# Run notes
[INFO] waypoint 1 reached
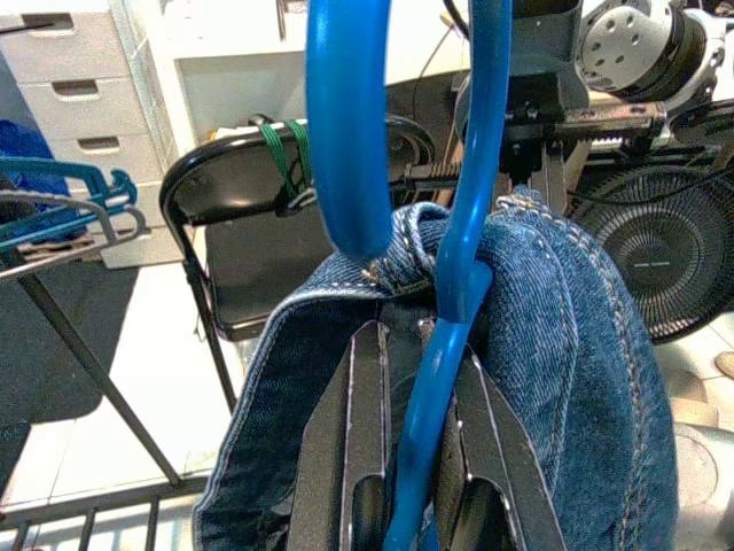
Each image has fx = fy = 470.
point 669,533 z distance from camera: 5.1 in.
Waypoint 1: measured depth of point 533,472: 2.7 in.
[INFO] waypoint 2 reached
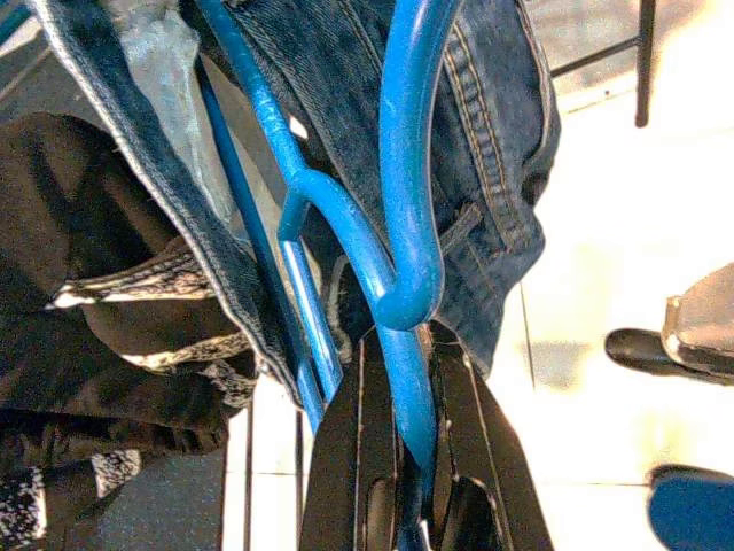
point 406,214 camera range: 2.6 in.
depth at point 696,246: 27.7 in.
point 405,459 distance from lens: 2.8 in.
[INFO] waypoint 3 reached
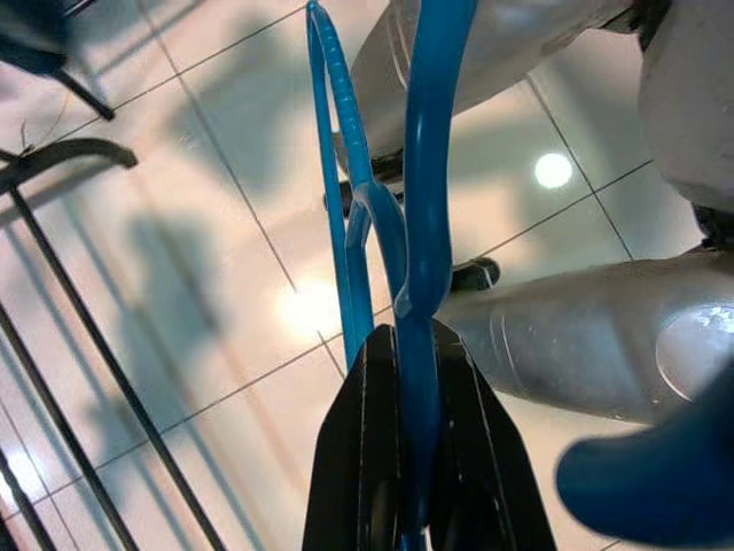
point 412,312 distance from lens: 2.8 in.
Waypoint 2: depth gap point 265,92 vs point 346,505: 2.6 in.
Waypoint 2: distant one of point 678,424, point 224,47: Point 678,424.
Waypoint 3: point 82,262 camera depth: 30.5 in.
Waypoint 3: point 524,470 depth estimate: 2.6 in.
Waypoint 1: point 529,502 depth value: 2.5 in.
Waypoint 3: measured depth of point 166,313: 30.7 in.
